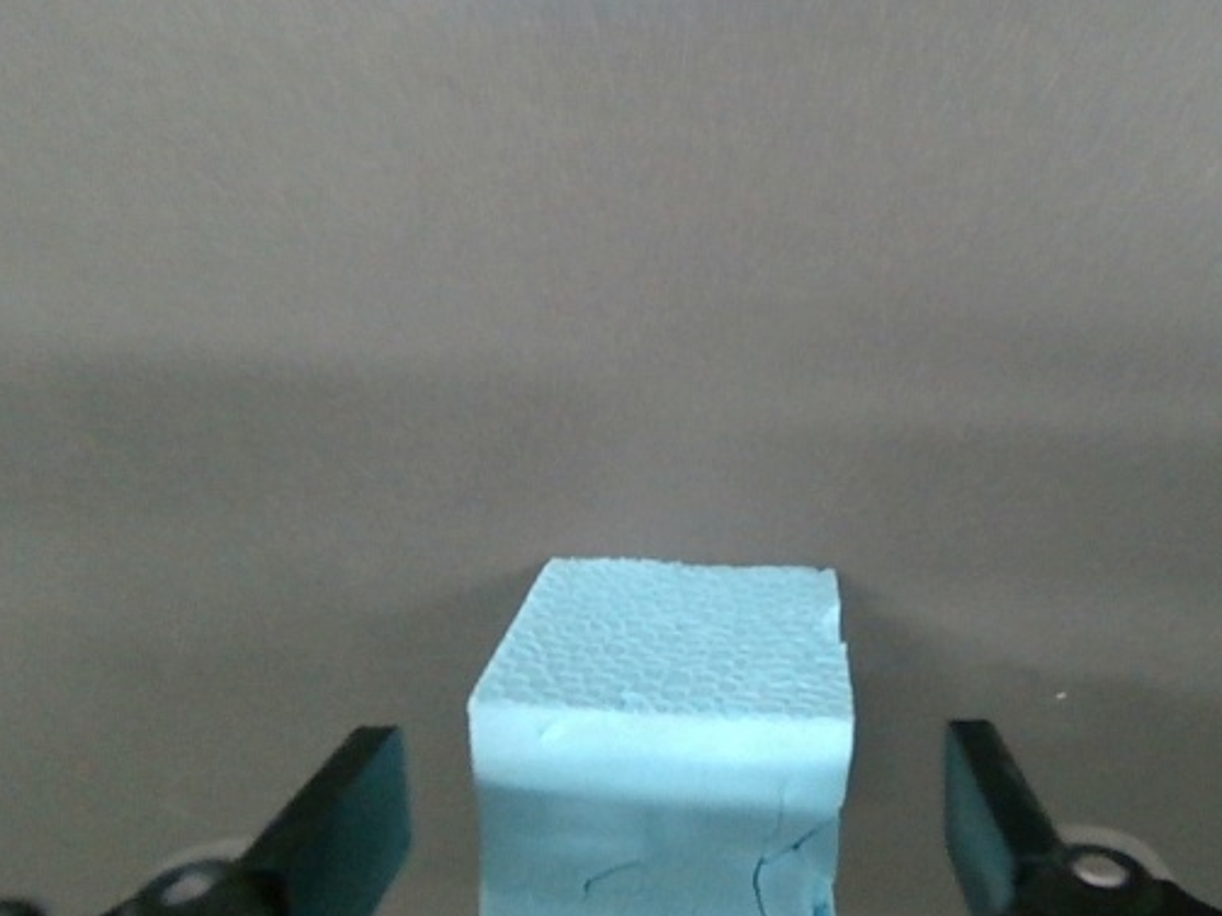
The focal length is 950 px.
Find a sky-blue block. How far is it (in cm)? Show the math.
Position in the image: (664, 710)
Edge pixels: (477, 781), (844, 781)
Size in the image = 844 - 477 = 367 px
Physical size ≈ 5.3 cm
Depth = focal length · physical size / size in the image = 950 · 5.3 / 367 = 13.7 cm
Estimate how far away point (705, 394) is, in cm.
18.6
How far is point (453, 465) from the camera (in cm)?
19.1
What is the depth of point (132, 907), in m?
0.10
